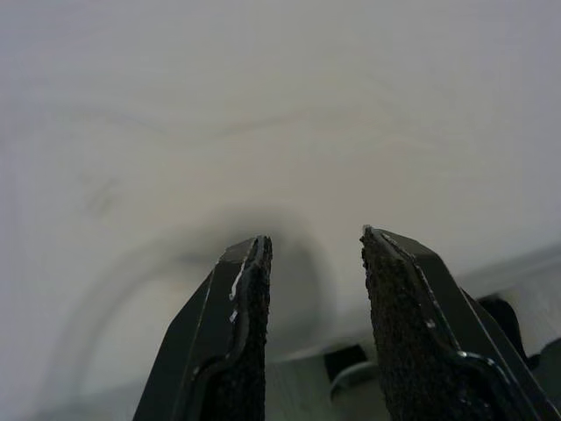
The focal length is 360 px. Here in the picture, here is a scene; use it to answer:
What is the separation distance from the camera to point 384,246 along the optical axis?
3.45 inches

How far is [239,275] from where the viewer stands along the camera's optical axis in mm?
76

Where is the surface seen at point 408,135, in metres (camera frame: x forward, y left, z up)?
(0.201, -0.071, 0.042)

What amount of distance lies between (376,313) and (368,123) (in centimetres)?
13.4

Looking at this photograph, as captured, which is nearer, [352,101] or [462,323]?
[462,323]

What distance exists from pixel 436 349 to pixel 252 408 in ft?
0.12

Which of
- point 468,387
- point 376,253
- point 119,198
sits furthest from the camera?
point 119,198

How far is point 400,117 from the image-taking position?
20.3 cm

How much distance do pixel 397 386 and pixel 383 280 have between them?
0.02 metres

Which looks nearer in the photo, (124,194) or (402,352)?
(402,352)

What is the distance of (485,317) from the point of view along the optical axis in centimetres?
6.3

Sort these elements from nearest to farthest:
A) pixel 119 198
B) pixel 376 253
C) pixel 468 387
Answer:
pixel 468 387 → pixel 376 253 → pixel 119 198

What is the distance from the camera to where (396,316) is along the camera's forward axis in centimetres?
7.8

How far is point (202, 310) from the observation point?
0.07 meters

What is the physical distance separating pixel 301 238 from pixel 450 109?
0.373 feet

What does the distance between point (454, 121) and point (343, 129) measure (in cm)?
6.3

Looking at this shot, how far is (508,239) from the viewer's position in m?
0.19

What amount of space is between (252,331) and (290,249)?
11.2 centimetres

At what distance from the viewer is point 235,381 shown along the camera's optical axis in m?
0.06

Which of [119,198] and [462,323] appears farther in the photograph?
[119,198]

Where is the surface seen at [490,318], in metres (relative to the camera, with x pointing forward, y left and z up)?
(0.064, -0.037, -0.019)

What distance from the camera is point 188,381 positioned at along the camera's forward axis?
0.187 feet

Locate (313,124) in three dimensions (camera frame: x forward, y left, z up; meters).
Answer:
(0.203, -0.018, 0.049)
